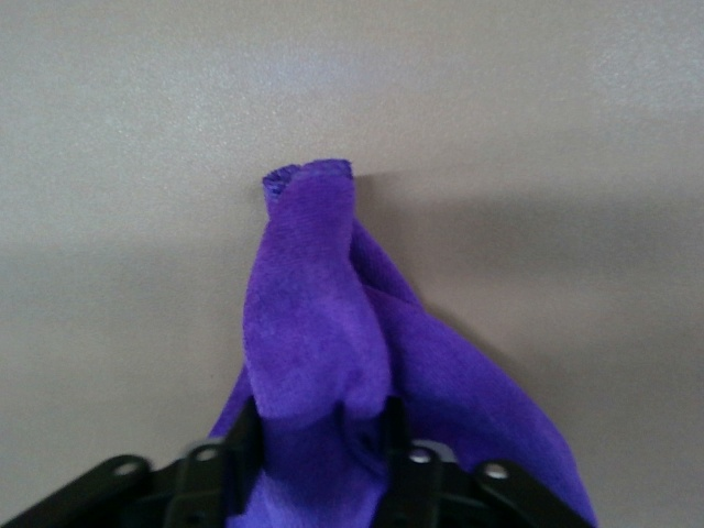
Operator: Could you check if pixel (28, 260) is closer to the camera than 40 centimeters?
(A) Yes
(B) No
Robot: A
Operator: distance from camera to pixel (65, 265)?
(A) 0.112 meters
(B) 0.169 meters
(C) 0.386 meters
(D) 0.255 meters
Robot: B
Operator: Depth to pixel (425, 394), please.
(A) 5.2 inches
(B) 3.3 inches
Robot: A
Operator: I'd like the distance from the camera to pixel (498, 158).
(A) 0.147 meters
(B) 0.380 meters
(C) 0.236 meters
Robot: A
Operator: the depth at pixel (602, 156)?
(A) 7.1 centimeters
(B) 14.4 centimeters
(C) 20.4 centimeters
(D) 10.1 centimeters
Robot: B
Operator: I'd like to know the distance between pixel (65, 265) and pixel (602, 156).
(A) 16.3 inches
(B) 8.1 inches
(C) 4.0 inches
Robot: B
